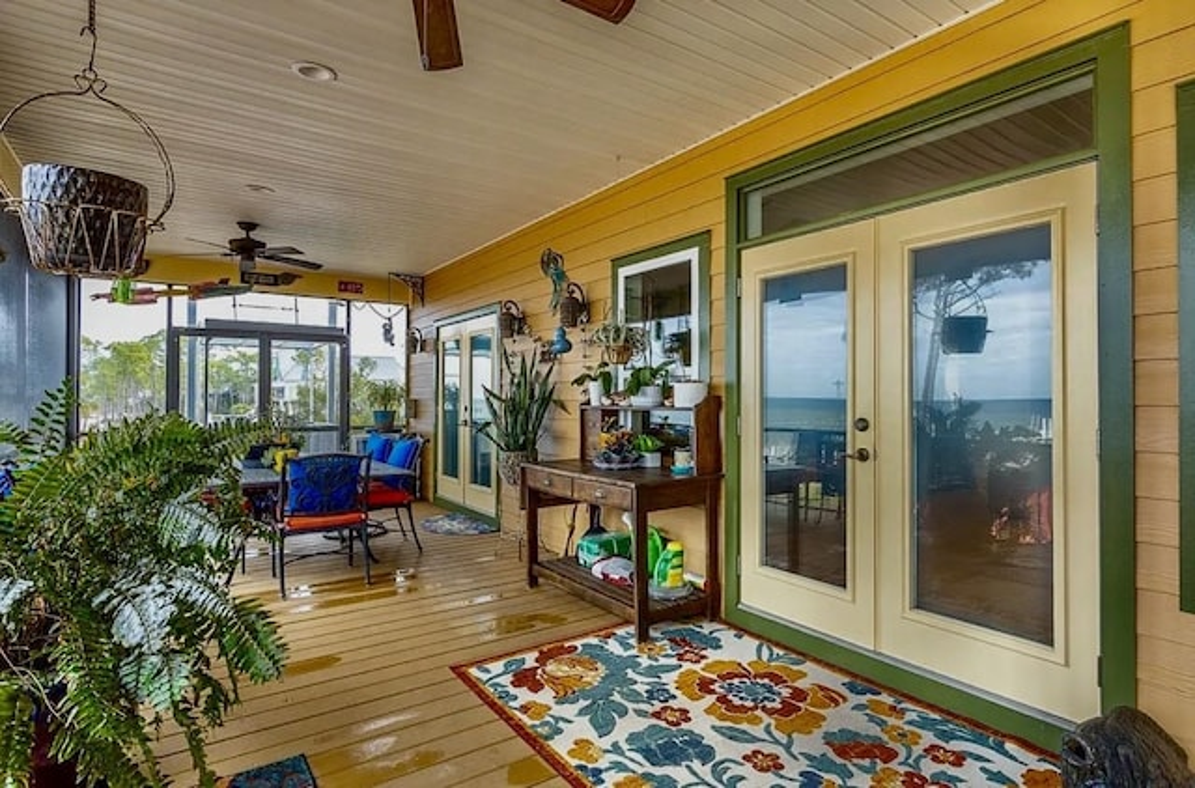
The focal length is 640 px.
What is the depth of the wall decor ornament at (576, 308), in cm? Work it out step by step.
Edges: (572, 281), (572, 328)
Actual span ~ 35.0 cm
Span in the image = 328 - 281 = 47 px
Depth = focal length * actual span / span in the image = 640 * 35.0 / 47 = 476.6 cm
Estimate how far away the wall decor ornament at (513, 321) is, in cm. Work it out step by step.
Edges: (512, 299), (512, 339)
Actual span ~ 35.1 cm
Span in the image = 339 - 299 = 40 px
Depth = focal length * actual span / span in the image = 640 * 35.1 / 40 = 561.6 cm
